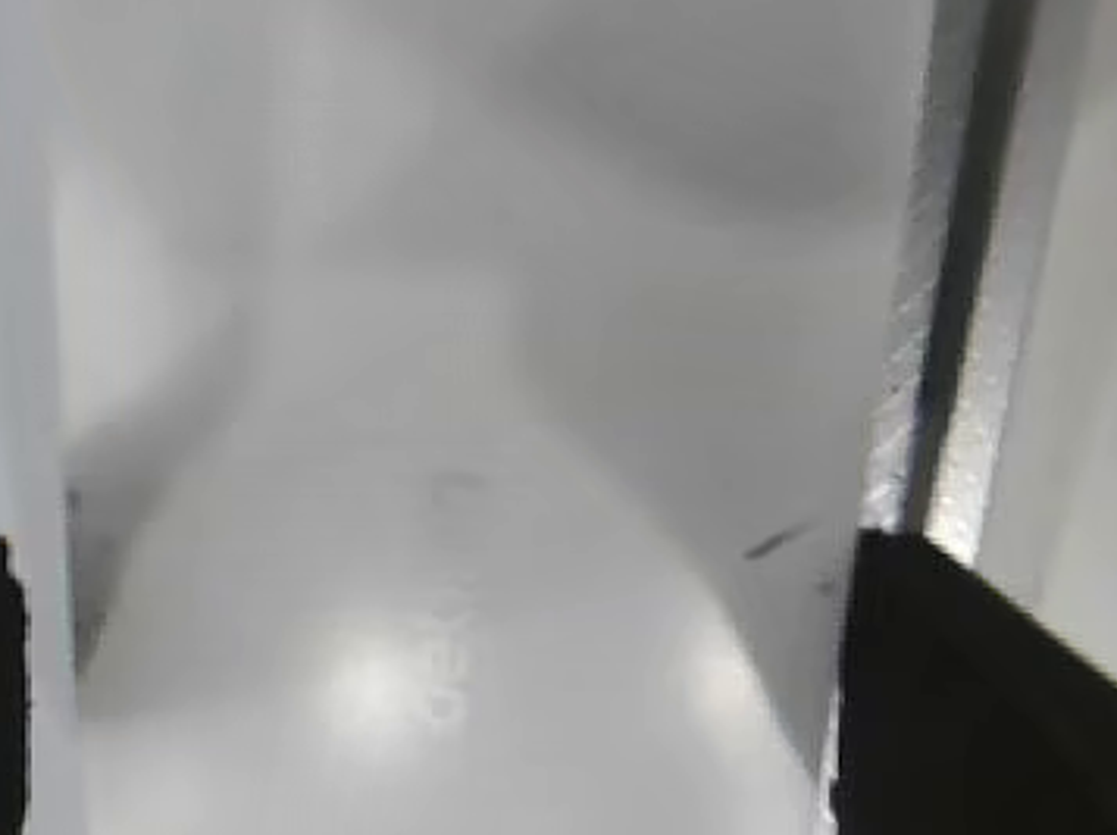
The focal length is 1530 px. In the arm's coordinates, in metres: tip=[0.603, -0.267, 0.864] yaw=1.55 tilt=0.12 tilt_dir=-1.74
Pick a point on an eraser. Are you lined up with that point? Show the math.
Eraser: pixel (480, 404)
Where the gripper would land: (423, 636)
Offset right in the image ≈ 0.005 m
Offset up in the image ≈ 0.023 m
Image right, in the arm's axes = (cos(yaw), sin(yaw)) = (cos(1.55), sin(1.55)) = (0.021, 1.000)
Image up, in the arm's axes = (-sin(yaw), cos(yaw)) = (-1.000, 0.021)
Move = offset right · image right + offset up · image up = 0.005 · (0.021, 1.000) + 0.023 · (-1.000, 0.021) = (-0.023, 0.005) m
Goal = tip + move = (0.603, -0.267) + (-0.023, 0.005) = (0.580, -0.262) m
Distance to move = √((-0.023)² + 0.005²) = 0.024 m
Lined up (within 0.02 m)? 0.024 ≥ 0.02, so no
